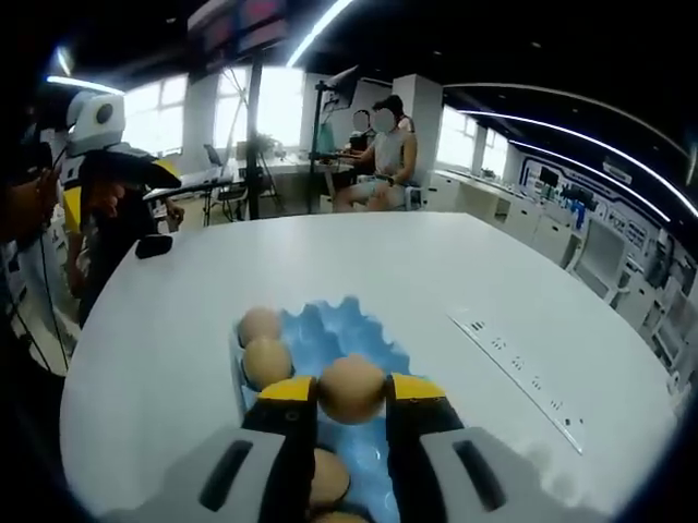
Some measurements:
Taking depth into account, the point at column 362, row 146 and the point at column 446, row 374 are 2.674 m apart.
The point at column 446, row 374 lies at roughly 0.218 m from the camera.
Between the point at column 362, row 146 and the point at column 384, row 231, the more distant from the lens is the point at column 362, row 146.
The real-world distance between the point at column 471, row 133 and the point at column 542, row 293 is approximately 6.602 m.
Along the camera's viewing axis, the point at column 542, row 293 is 0.385 m out.
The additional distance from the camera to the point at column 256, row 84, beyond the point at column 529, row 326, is 0.215 m.
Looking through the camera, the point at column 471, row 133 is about 4.923 m away.
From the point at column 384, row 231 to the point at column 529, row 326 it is 0.399 m.
